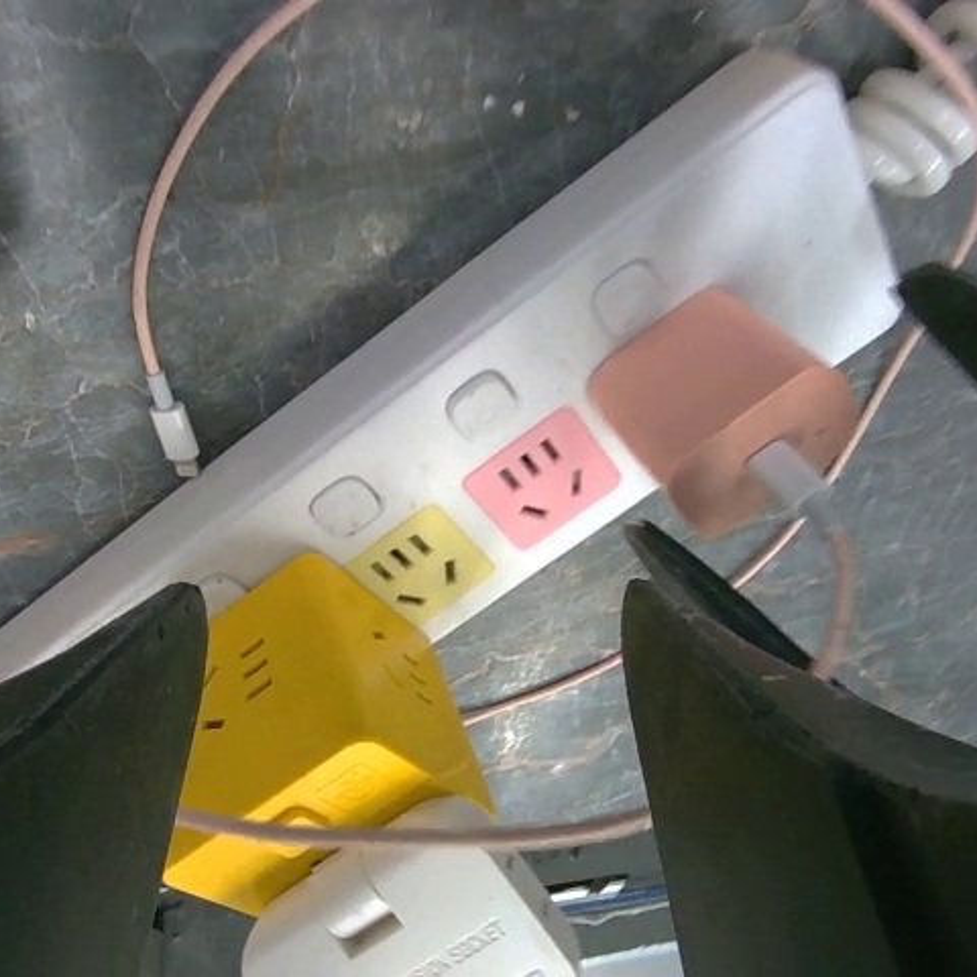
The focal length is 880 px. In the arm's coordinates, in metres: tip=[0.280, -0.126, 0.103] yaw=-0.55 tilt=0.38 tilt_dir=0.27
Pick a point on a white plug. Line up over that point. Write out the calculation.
White plug: at (397, 910)
Spot straight below the gripper: (324, 389)
Error right in the image ≈ -0.006 m (measured parallel to the ground, though from here the point appears right of the landing spot)
Error up in the image ≈ -0.079 m
Image right, in the arm's axes = (cos(yaw), sin(yaw)) = (cos(-0.55), sin(-0.55)) = (0.853, -0.523)
Image up, in the arm's axes = (-sin(yaw), cos(yaw)) = (0.523, 0.853)
Move = error right * image right + error up * image up = -0.006 * (0.853, -0.523) + (-0.079) * (0.523, 0.853) = (-0.046, -0.064) m
Target = tip + move = (0.280, -0.126) + (-0.046, -0.064) = (0.234, -0.190) m
Distance to move = sqrt((-0.046)^2 + (-0.064)^2) = 0.079 m
Lined up before the move (within 0.02 m)? 0.079 >= 0.02, so no
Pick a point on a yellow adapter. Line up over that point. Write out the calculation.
Yellow adapter: at (332, 743)
Spot straight below the gripper: (324, 389)
Error right in the image ≈ -0.014 m
Error up in the image ≈ -0.045 m
Image right, in the arm's axes = (cos(yaw), sin(yaw)) = (cos(-0.55), sin(-0.55)) = (0.853, -0.523)
Image up, in the arm's axes = (-sin(yaw), cos(yaw)) = (0.523, 0.853)
Move = error right * image right + error up * image up = -0.014 * (0.853, -0.523) + (-0.045) * (0.523, 0.853) = (-0.035, -0.031) m
Target = tip + move = (0.280, -0.126) + (-0.035, -0.031) = (0.245, -0.157) m
Distance to move = sqrt((-0.035)^2 + (-0.031)^2) = 0.047 m
Lined up before the move (within 0.02 m)? 0.047 >= 0.02, so no
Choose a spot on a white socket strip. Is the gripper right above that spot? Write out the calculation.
White socket strip: at (727, 202)
Spot straight below the gripper: (324, 389)
Error right in the image ≈ 0.091 m
Error up in the image ≈ 0.041 m
Image right, in the arm's axes = (cos(yaw), sin(yaw)) = (cos(-0.55), sin(-0.55)) = (0.853, -0.523)
Image up, in the arm's axes = (-sin(yaw), cos(yaw)) = (0.523, 0.853)
Move = error right * image right + error up * image up = 0.091 * (0.853, -0.523) + 0.041 * (0.523, 0.853) = (0.099, -0.013) m
Target = tip + move = (0.280, -0.126) + (0.099, -0.013) = (0.379, -0.139) m
Distance to move = sqrt(0.099^2 + (-0.013)^2) = 0.100 m
Lined up (within 0.02 m)? 0.100 >= 0.02, so no
